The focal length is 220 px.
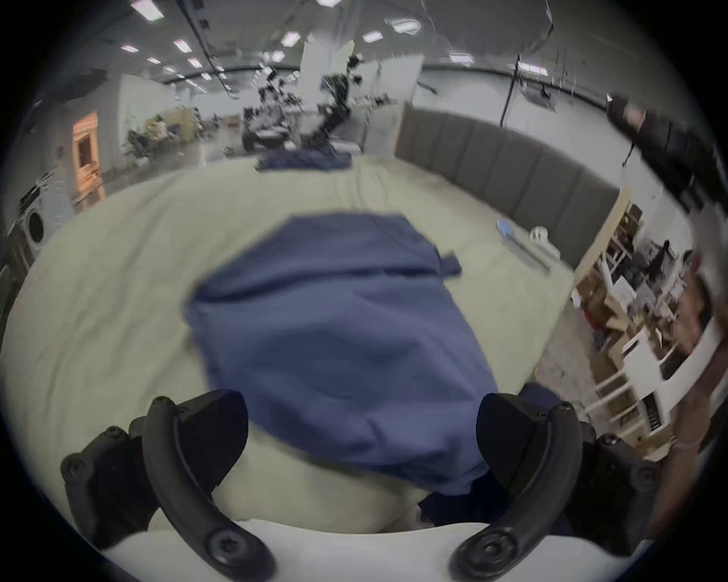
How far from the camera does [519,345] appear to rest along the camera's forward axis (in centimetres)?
23.3

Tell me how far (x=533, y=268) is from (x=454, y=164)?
654 mm

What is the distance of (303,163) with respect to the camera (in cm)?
62.3

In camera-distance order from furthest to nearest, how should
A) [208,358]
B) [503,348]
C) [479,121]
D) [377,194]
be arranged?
[479,121]
[377,194]
[503,348]
[208,358]

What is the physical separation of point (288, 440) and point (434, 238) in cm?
39.0

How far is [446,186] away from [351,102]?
80.73 inches

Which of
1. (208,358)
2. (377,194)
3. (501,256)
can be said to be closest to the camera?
(208,358)

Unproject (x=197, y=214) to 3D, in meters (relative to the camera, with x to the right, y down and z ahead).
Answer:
(-0.327, -0.153, 0.324)

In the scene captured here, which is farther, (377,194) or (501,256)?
(377,194)

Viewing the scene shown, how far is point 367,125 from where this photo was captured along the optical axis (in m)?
2.823

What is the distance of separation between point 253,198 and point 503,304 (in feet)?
1.706

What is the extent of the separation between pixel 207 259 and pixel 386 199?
1.386ft

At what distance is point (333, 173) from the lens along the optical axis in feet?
2.007

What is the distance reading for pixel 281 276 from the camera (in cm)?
19.8

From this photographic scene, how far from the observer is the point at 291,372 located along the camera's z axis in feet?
0.474

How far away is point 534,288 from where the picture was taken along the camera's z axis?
0.349 m

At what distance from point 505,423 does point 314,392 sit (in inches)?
4.73

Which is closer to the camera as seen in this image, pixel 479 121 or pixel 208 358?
pixel 208 358

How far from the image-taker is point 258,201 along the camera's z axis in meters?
0.391

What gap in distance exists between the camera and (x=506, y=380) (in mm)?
192

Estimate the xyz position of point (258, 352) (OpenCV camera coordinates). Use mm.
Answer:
(-80, 46, 147)

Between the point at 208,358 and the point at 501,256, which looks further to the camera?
the point at 501,256

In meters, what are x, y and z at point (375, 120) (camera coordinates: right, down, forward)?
(0.184, -2.640, 2.620)
